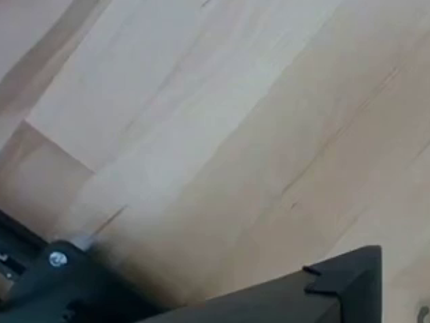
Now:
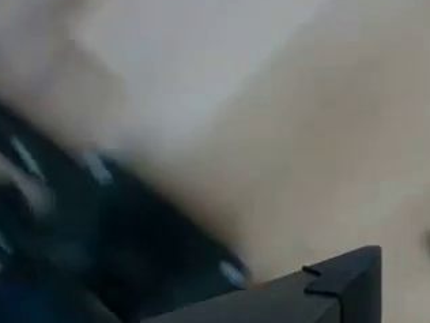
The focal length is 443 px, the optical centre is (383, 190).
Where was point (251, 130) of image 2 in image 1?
[219, 205]
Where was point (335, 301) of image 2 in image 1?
on the gripper
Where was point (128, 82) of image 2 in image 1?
[90, 163]
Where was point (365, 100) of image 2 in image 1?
[341, 168]
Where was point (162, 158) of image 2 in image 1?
[130, 238]
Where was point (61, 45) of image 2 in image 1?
[20, 131]
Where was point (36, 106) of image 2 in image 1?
[0, 192]
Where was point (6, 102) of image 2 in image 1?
out of view
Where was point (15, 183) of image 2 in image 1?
out of view
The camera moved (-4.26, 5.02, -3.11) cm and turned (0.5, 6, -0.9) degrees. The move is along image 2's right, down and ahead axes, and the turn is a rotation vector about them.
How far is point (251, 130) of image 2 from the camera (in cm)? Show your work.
Same point in image 1: (219, 205)
Lens distortion: small
Corrected for the turn = (219, 205) rotated by (-0.5, -6, 0.9) degrees = (164, 207)
Shift in x = 164 - 251 = -87 px
Pixels from centre = 164 - 383 = -219 px
Depth = (focal length × move right - pixels from centre × move ahead) / shift = (443 × (-4.26) - (-219) × (-3.11)) / (-87) = (-1887.18 - 681.09) / (-87) = -2568.27 / (-87) = 29.5 cm
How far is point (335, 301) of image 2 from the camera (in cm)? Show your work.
Same point in image 1: it moves with the camera, so can't triangulate
Depth by eye ≈ 6.1 cm
